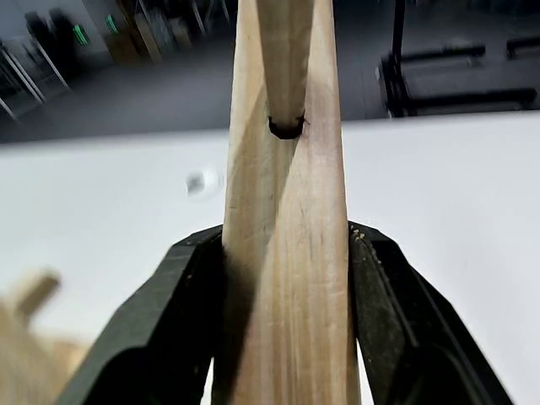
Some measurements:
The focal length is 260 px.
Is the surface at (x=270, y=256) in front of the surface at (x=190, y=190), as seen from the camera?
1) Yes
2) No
1
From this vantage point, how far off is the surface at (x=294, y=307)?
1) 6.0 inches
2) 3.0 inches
2
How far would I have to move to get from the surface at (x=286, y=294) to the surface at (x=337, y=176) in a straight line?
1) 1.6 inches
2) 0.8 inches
1
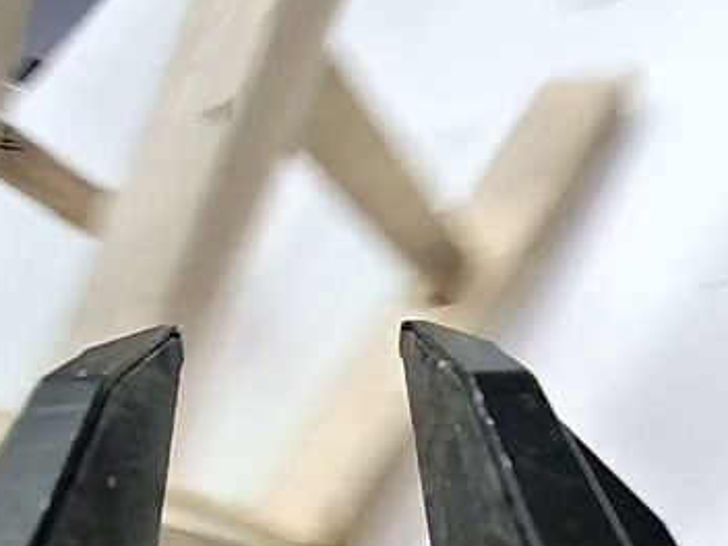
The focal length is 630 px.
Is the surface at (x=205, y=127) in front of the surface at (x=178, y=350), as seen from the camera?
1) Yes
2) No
2
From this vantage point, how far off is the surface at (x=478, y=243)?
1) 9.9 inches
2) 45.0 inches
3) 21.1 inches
1
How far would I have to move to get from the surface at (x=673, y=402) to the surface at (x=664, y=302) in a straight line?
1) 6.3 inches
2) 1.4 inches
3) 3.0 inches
2
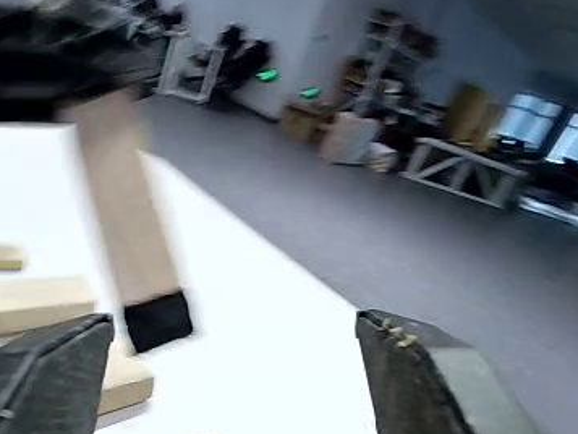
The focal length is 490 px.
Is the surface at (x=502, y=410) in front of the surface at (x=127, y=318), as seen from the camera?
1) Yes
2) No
1
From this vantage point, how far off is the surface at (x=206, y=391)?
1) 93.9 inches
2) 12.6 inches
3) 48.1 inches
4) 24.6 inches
2
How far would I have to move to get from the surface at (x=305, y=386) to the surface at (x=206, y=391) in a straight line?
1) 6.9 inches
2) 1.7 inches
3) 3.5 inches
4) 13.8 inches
3
